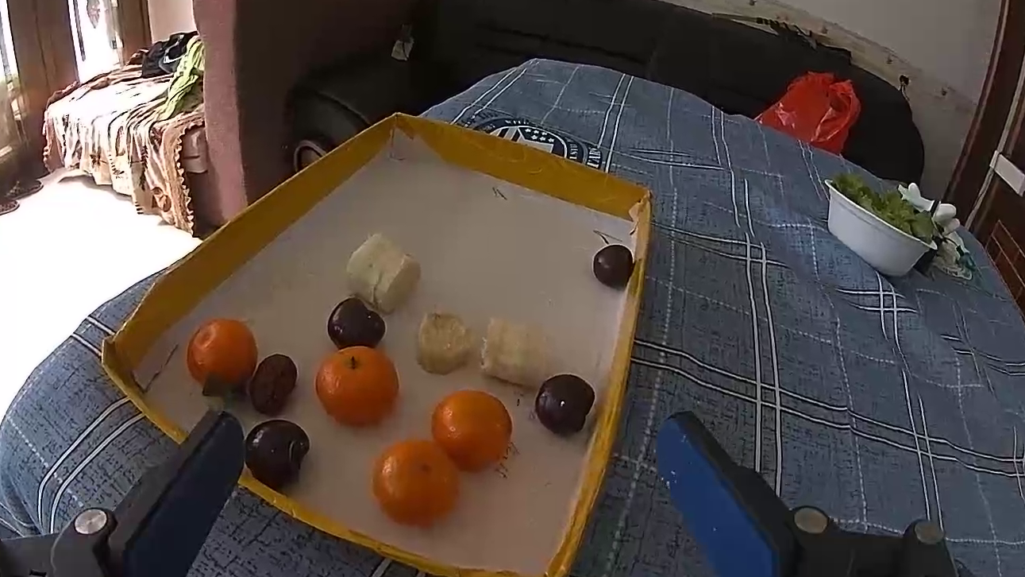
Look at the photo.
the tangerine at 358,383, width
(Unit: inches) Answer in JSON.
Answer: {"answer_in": 1.5}
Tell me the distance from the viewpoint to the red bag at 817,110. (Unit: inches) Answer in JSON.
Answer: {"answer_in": 35.5}
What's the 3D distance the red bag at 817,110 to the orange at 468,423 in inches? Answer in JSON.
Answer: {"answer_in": 48.0}
